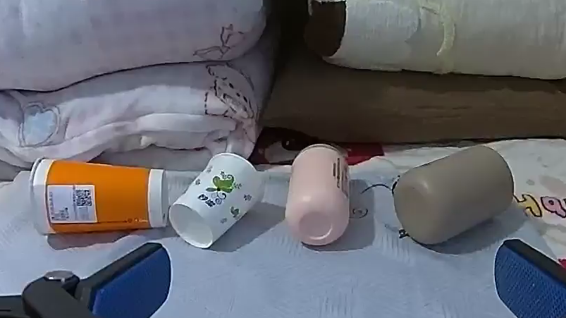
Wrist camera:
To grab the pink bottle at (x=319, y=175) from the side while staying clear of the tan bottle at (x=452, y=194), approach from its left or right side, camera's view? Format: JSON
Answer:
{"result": "left"}
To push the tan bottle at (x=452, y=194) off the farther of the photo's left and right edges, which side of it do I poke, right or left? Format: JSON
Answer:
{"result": "right"}
